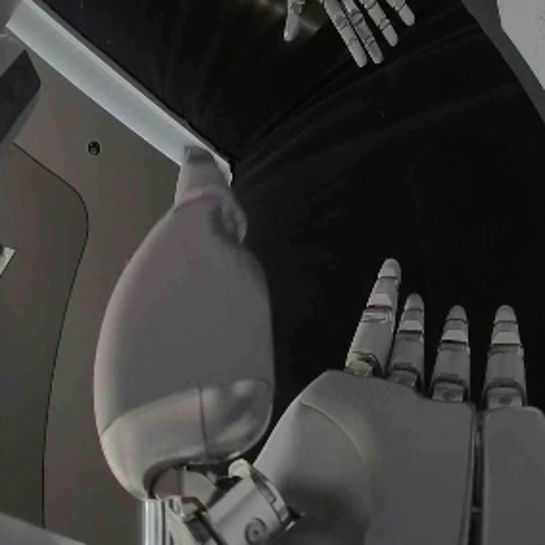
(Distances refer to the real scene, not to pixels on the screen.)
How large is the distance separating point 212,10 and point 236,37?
115 millimetres

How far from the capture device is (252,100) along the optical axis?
0.975 m

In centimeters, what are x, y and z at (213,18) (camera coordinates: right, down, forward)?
(-23.4, -65.7, 70.3)

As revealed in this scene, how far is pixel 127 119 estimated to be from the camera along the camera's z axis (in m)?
1.106

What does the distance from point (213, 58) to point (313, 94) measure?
1.311ft

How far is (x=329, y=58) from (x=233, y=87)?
0.405 m

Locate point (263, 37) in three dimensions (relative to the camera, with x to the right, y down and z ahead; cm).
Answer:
(-5.9, -60.8, 72.1)

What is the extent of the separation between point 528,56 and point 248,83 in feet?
3.034

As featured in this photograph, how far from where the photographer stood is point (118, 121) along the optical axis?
3.594 ft

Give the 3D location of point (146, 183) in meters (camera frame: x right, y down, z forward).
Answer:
(-0.608, -0.314, 1.161)

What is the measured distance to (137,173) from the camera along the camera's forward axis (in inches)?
44.91

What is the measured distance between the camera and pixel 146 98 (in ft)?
3.715

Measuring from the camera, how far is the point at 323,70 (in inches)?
29.78

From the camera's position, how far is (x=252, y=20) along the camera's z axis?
0.682 m

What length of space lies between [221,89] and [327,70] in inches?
17.90

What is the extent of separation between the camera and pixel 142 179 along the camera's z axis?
45.36 inches

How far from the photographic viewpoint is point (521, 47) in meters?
0.180
